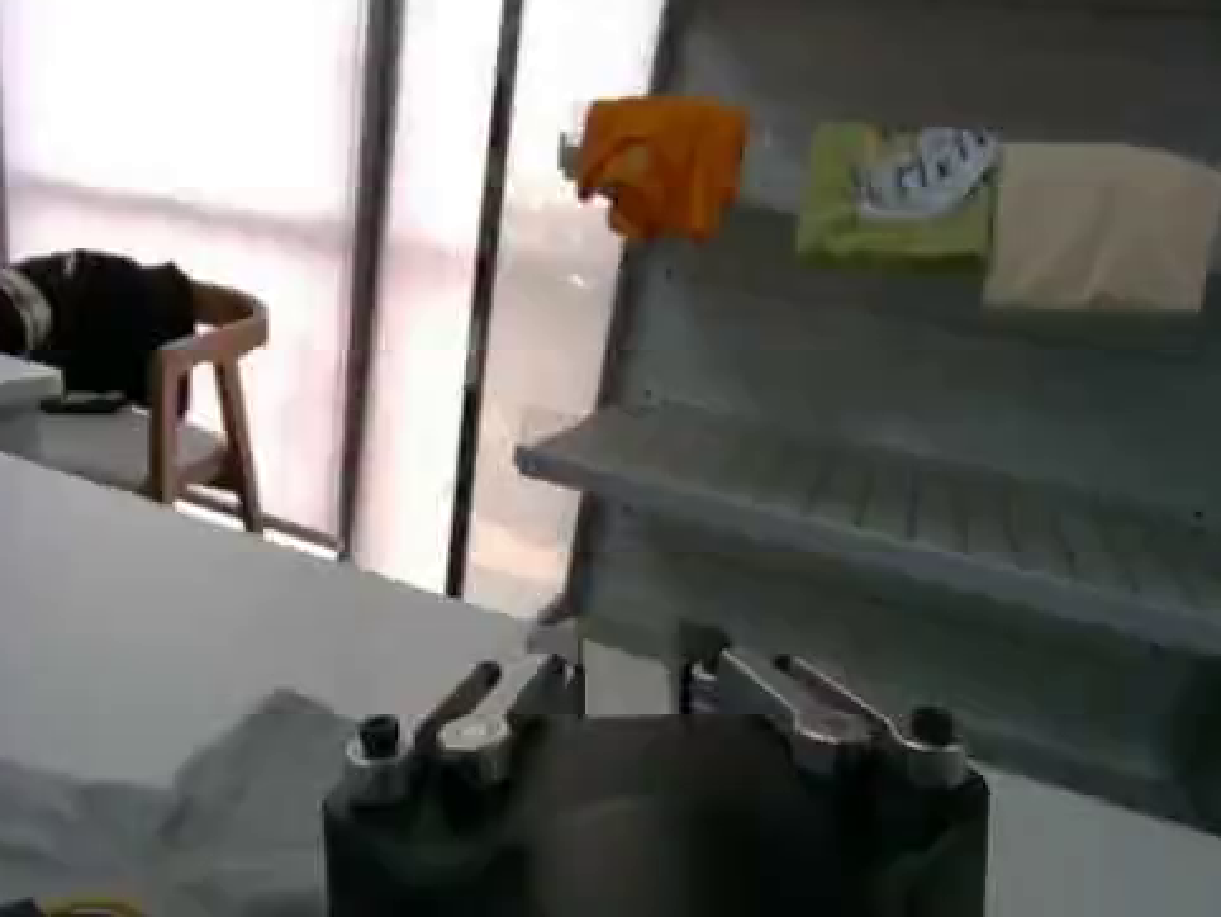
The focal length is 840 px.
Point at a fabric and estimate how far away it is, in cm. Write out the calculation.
Pixel: (1108, 206)
Edge pixels: (1103, 310), (1108, 146)
Apparent size = √((1108 − 1103)² + (310 − 146)²) = 164 px
Physical size ≈ 15.4 cm
Depth = focal length × physical size ÷ apparent size = 840 × 15.4 ÷ 164 = 78.9 cm
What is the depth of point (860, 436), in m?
1.27
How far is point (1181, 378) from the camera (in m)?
1.11
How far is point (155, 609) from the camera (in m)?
0.44
